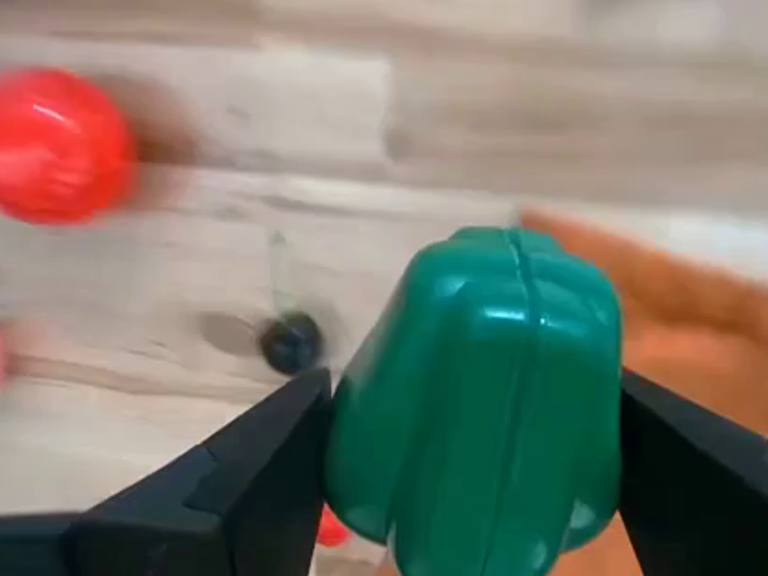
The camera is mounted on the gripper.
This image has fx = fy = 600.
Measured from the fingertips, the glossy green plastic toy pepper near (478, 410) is 2.9 centimetres away.
